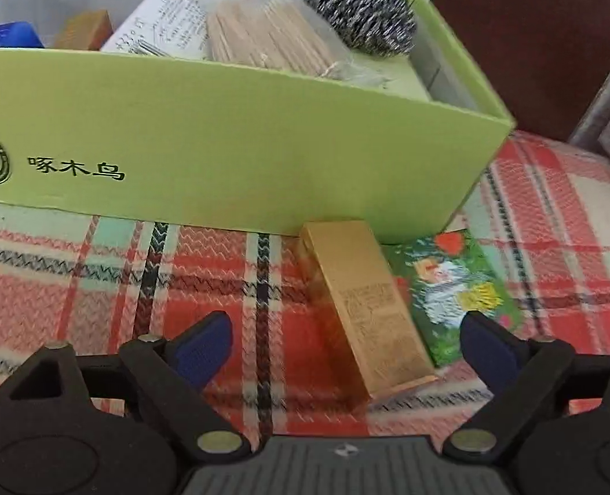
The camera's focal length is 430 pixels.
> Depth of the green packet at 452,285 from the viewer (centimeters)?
19.7 centimeters
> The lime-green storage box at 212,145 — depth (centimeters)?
16.1 centimeters
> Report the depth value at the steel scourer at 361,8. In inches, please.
7.5 inches
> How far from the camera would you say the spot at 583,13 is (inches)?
10.5 inches
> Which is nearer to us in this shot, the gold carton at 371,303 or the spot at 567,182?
the gold carton at 371,303
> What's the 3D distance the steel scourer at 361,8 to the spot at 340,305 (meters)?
0.145 meters
